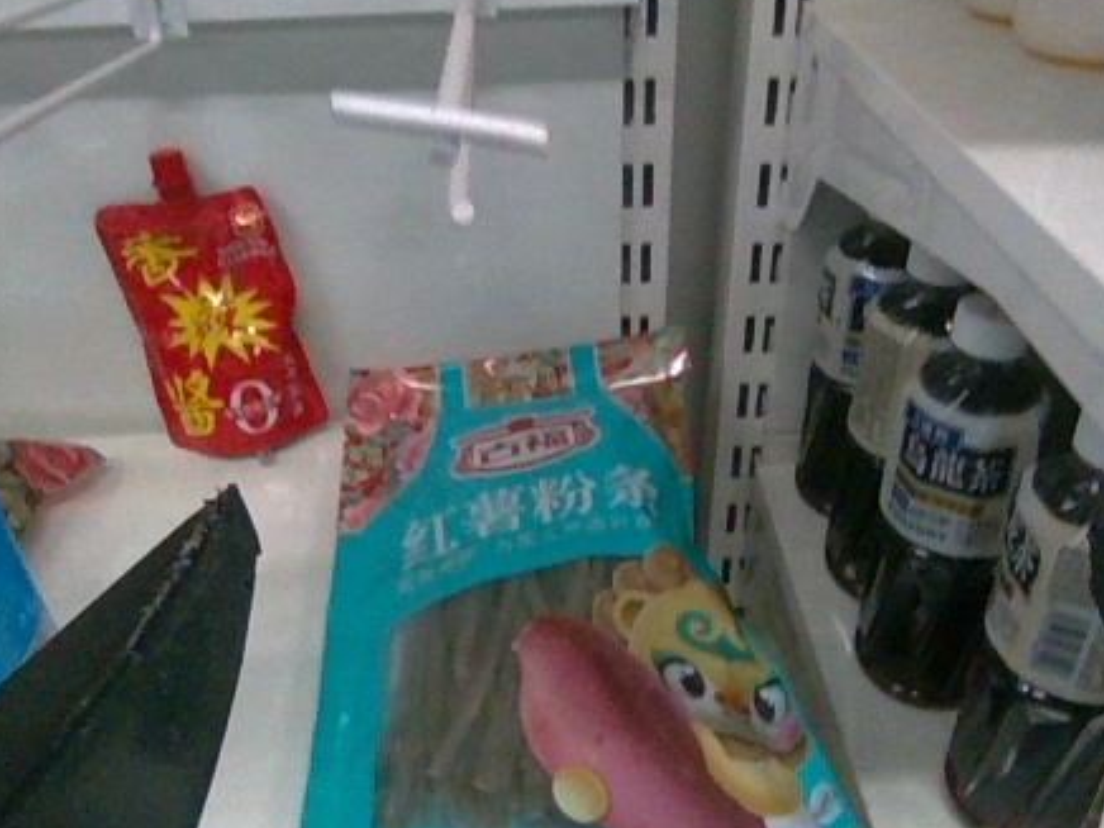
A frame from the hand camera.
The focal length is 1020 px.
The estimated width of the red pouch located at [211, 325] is 9.0 centimeters.
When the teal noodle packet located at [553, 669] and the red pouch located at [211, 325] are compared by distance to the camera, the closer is the teal noodle packet.
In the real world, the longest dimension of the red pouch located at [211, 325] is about 18.0 centimeters.
